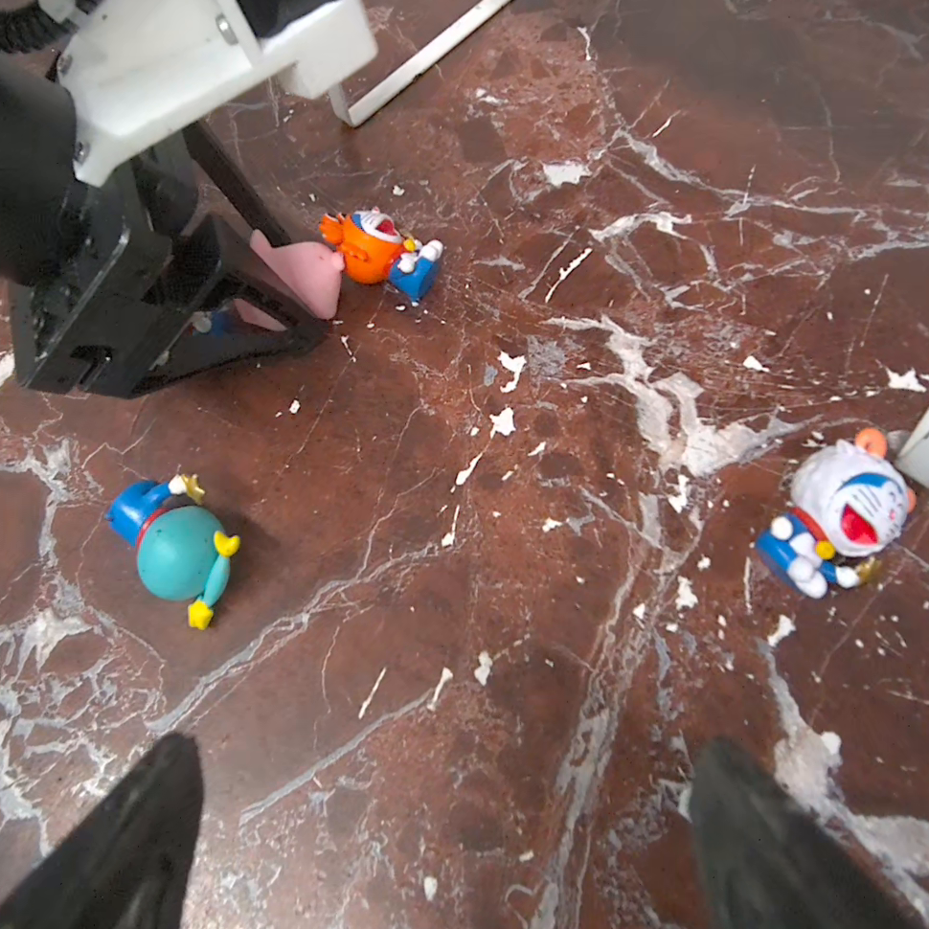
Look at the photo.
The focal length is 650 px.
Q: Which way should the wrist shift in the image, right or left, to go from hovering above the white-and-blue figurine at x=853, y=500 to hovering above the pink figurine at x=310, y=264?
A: left
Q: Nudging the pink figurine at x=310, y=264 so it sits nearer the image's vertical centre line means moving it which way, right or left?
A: right
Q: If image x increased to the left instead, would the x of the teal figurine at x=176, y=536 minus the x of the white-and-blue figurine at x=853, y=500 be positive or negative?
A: positive
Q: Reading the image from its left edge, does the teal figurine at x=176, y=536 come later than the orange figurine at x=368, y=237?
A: no
